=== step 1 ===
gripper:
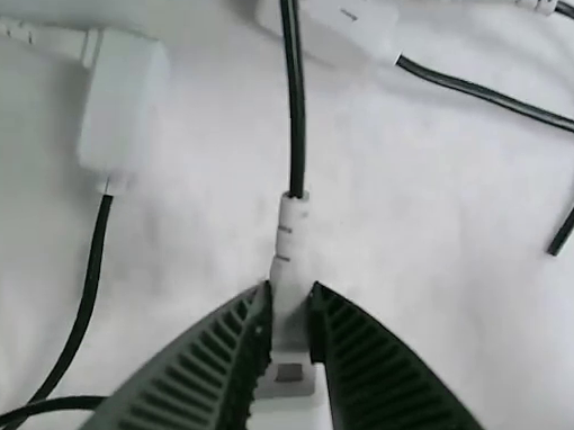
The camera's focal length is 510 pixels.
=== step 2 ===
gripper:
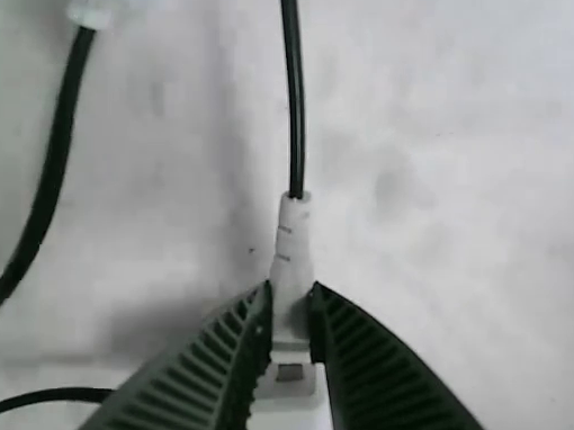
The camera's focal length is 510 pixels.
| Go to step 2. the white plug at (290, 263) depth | 12.2 cm. |
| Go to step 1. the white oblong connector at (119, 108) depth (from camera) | 19.3 cm. |
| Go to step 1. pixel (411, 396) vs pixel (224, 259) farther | Pixel (224, 259). |
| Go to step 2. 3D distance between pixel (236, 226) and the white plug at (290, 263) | 2.2 cm. |
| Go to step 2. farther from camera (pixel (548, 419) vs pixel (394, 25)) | Pixel (548, 419). |
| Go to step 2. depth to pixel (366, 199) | 13.1 cm. |
